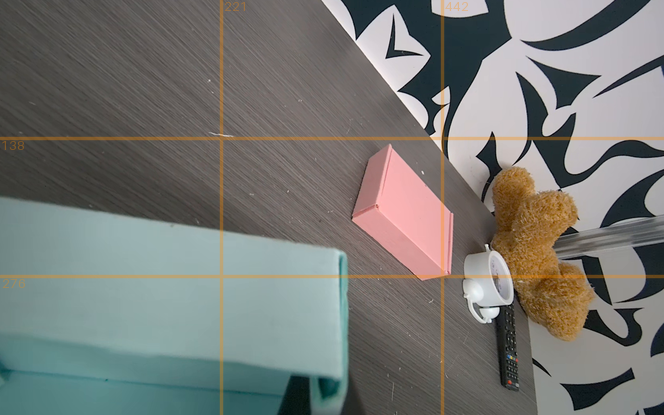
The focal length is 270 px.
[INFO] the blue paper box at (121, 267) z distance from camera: 5.9 cm
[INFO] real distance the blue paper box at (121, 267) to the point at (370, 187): 28.9 cm
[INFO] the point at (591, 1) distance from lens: 40.8 cm
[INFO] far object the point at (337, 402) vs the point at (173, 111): the point at (173, 111)
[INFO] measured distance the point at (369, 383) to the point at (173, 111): 30.5 cm
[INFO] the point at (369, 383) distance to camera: 26.9 cm
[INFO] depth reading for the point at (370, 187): 32.9 cm
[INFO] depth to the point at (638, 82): 46.1 cm
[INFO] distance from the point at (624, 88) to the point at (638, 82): 1.7 cm
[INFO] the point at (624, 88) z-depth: 46.9 cm
